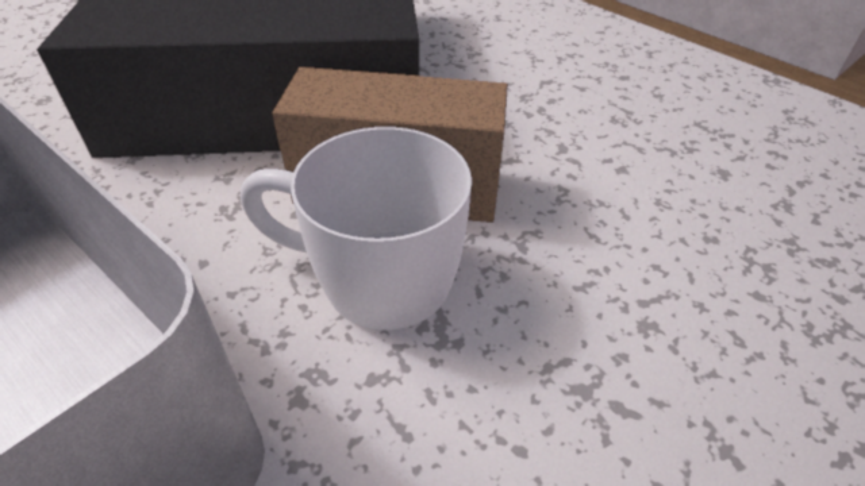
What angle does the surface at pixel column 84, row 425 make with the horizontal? 90 degrees
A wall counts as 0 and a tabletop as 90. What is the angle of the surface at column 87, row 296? 90 degrees
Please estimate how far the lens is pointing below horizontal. 45 degrees
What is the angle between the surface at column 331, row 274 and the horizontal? 86 degrees
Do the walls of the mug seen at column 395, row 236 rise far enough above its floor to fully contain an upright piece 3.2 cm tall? Yes
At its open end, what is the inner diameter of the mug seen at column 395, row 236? 7.4 cm
